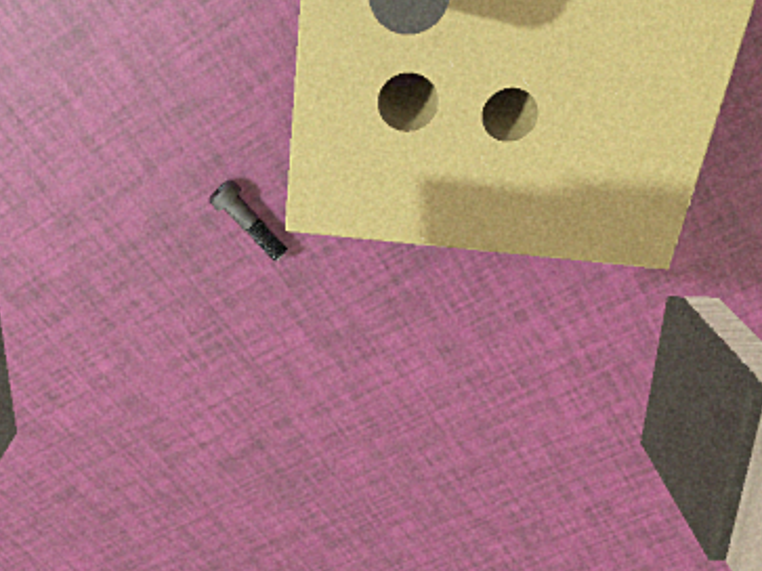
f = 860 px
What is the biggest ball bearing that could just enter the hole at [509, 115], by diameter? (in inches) 0.4in
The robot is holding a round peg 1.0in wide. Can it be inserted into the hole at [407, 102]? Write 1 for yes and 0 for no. 0
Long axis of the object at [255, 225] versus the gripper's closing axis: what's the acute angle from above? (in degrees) 50°
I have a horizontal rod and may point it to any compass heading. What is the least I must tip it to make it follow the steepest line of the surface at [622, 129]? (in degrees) 0°
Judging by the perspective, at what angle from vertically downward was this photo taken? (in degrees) 30°
